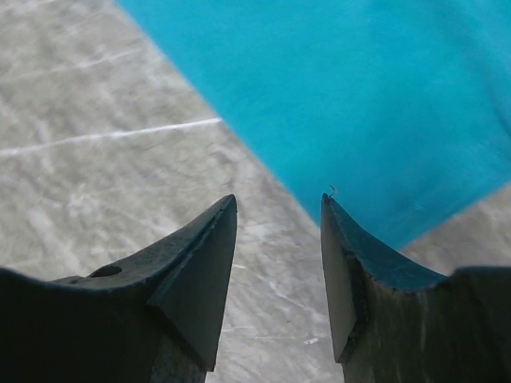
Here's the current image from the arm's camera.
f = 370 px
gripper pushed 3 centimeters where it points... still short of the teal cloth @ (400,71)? Yes.
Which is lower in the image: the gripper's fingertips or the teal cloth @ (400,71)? The gripper's fingertips.
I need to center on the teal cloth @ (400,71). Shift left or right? right
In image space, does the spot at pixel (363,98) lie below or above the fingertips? Above.
